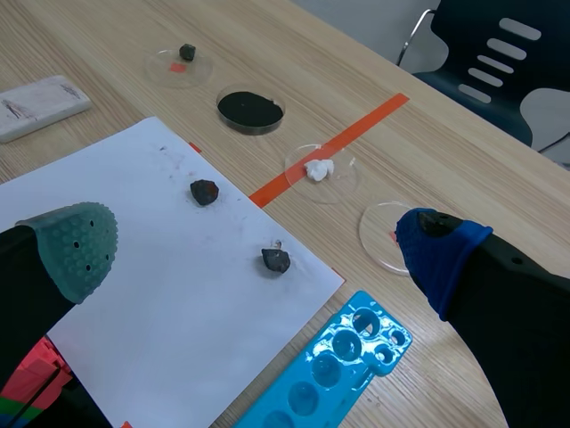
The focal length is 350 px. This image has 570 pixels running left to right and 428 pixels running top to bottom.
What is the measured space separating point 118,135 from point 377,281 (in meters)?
0.326

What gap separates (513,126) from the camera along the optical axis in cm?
104.6

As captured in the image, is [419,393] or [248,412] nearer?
[248,412]

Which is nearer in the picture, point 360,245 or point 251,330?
point 251,330

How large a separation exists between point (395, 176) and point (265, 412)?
1.046 feet

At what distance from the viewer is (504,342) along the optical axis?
0.247ft

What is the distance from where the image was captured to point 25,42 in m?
0.459

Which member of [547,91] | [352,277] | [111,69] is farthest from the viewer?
[547,91]

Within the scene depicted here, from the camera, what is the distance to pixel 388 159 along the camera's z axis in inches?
17.68

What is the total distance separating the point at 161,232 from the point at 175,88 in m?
0.221

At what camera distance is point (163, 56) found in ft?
1.611

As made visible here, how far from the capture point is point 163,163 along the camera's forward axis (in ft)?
1.255

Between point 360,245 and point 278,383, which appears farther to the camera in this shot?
point 360,245

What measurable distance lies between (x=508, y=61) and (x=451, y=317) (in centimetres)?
117.3

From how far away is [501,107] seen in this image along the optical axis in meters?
1.080

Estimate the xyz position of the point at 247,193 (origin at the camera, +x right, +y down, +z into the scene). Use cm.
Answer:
(-4.7, -2.1, 38.0)

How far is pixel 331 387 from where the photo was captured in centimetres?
21.5

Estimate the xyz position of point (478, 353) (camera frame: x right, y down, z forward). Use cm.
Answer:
(4.6, 3.5, 8.4)

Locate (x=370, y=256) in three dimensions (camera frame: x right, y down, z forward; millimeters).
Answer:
(82, 46, 359)

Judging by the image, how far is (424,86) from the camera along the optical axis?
563 mm

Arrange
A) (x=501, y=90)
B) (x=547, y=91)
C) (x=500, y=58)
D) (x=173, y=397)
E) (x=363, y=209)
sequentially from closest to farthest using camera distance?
(x=173, y=397), (x=363, y=209), (x=500, y=58), (x=501, y=90), (x=547, y=91)

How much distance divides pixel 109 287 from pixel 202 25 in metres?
0.447

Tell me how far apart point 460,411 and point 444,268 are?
266 mm
